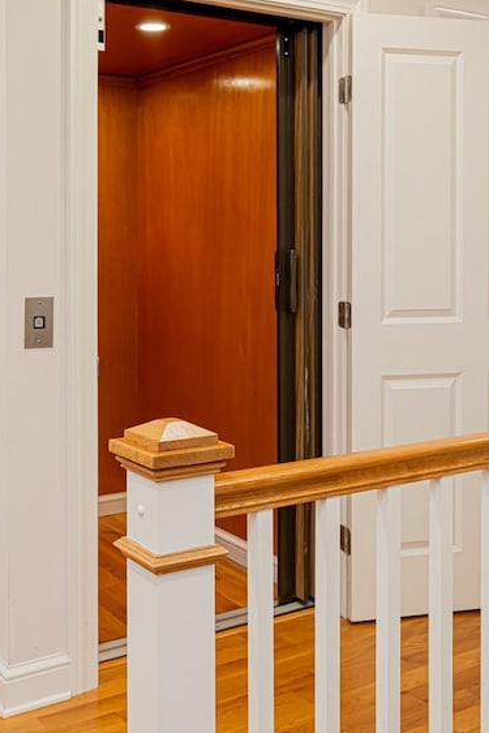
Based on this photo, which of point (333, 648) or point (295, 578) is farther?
point (295, 578)

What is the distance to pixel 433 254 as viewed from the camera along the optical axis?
305 cm

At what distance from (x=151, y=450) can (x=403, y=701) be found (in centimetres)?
162

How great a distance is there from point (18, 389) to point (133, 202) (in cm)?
225

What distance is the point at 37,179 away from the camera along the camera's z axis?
249 centimetres

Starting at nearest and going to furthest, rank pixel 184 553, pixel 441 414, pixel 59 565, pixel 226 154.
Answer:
pixel 184 553
pixel 59 565
pixel 441 414
pixel 226 154

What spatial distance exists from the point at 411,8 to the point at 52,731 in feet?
7.99

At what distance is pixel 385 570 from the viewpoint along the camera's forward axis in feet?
5.12

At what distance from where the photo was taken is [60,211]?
253cm

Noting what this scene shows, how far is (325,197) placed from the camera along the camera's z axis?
308 centimetres

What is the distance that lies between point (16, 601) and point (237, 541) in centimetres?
149

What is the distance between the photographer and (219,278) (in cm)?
403

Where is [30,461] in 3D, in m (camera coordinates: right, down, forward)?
(-0.57, 0.25, 2.56)

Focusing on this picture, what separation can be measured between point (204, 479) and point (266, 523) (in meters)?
0.16

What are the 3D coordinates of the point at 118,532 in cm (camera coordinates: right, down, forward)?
(-56, 73, 426)

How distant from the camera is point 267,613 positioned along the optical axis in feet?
4.78

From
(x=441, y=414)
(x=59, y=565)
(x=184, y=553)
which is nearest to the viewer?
(x=184, y=553)

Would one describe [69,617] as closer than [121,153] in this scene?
Yes

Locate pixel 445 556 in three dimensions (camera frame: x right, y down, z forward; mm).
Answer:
(337, 317, 1610)

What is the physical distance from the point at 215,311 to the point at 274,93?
97 centimetres

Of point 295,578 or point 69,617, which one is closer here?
point 69,617

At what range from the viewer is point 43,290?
2530mm

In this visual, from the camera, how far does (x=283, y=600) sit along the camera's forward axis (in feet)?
10.8
